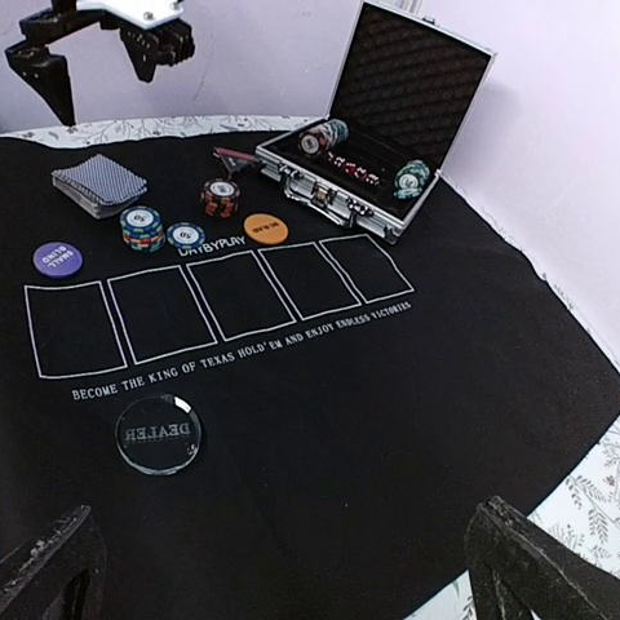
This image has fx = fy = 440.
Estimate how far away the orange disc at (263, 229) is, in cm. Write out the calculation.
Physical span ~ 4.8 cm
Endpoints: (244, 229), (287, 229)
Span in the image = 287 - 244 = 43 px
Distance = focal length * physical span / span in the image = 440 * 4.8 / 43 = 49.1 cm
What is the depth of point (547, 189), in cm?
55.1
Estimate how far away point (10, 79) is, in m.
0.506
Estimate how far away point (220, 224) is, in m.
0.465
